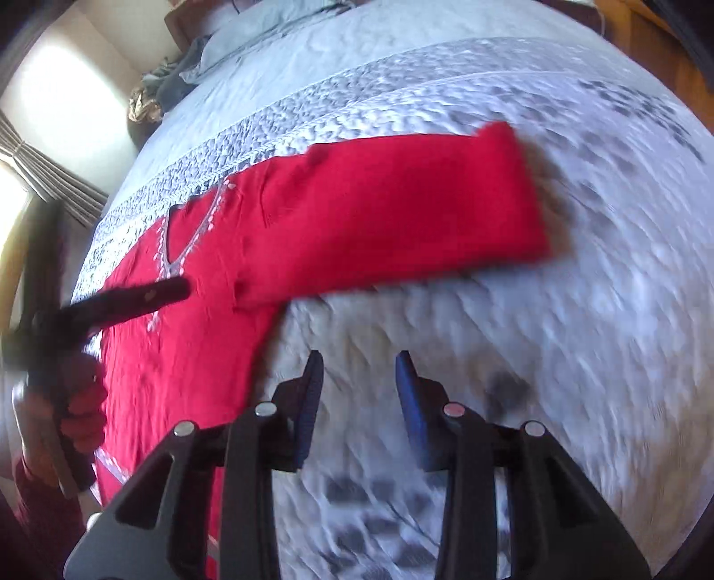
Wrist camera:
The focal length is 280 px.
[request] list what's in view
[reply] A red garment, a patterned bed cover, dark gripper jaws, a hand holding a dark device, a curtain and some piled fabric.
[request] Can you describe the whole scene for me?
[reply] A red long-sleeved garment with pale trim at the neckline is spread out on a bed with a patterned grey and white cover. Dark gripper jaws are in the foreground, and a hand holding another dark gripper-like device comes in from the left. A curtain and some piled fabric are visible in the upper left.
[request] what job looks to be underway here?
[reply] It looks like someone is using hand-held grippers to handle a garment on a bed, probably to fold or straighten it.
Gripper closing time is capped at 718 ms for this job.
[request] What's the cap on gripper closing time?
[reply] The gripper closing time is capped at 718 ms.
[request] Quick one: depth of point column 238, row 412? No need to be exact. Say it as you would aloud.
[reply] eighteen centimetres
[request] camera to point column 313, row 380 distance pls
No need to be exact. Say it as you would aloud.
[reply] ten centimetres
